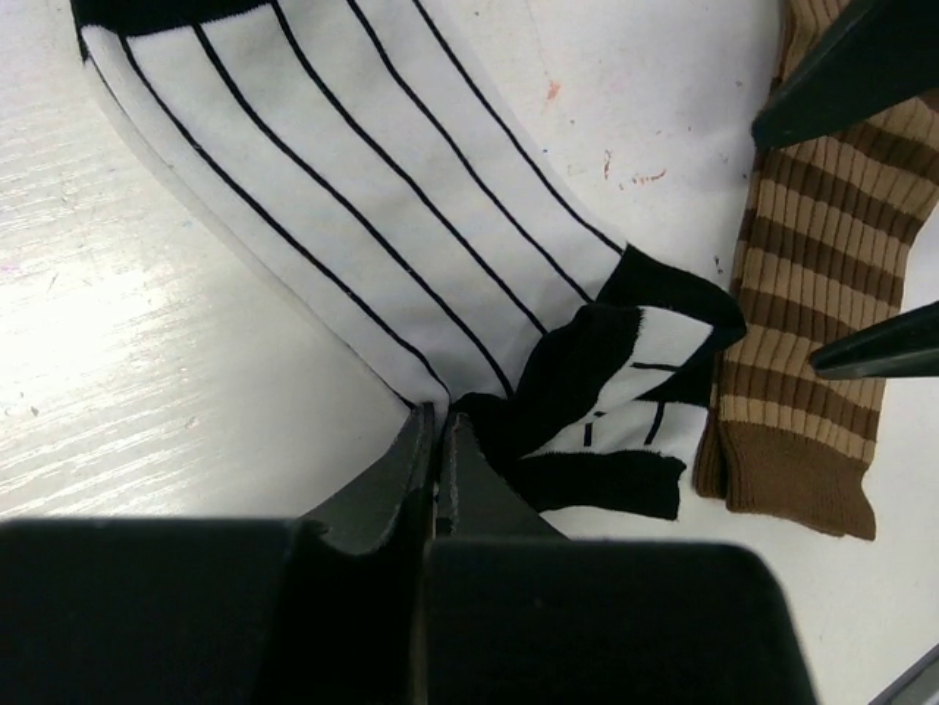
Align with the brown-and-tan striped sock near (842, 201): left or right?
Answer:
right
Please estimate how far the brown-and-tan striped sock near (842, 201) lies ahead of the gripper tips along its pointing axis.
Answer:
91 mm
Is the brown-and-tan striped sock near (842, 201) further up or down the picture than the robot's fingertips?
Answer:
up
